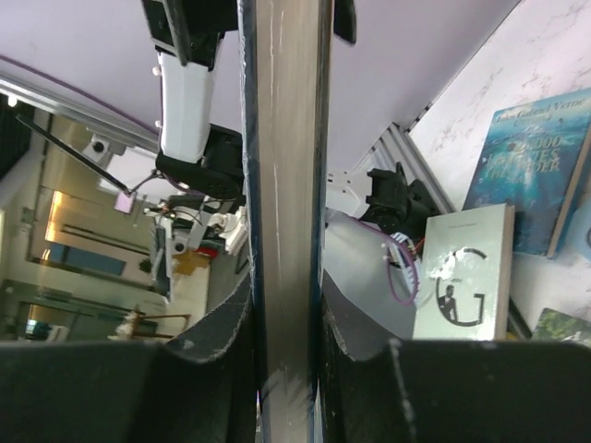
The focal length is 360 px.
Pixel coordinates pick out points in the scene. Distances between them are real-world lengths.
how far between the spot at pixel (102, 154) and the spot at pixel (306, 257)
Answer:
Roughly 82.5 centimetres.
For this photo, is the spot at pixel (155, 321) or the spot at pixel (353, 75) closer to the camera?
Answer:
The spot at pixel (353, 75).
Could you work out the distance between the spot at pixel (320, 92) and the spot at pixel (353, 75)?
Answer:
Roughly 75.2 centimetres.
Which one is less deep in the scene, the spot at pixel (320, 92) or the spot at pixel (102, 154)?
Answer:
The spot at pixel (320, 92).
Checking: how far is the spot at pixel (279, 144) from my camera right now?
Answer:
Roughly 8.7 centimetres.
